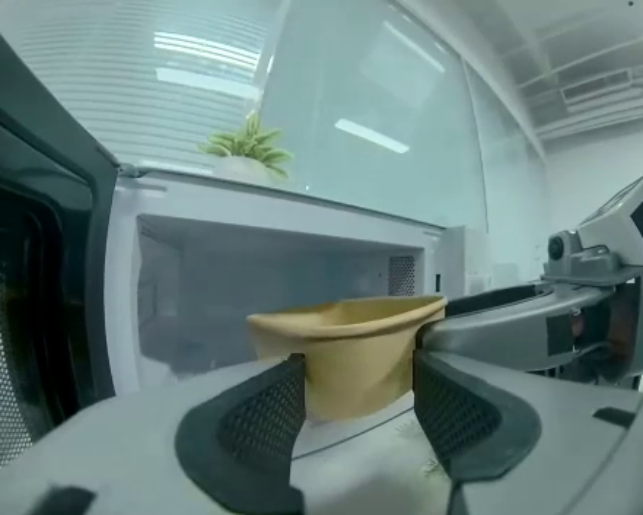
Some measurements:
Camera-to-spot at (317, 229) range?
7.1 in
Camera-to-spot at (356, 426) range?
8.0 in
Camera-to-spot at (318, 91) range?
19.9 in
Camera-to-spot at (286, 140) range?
18.7 in
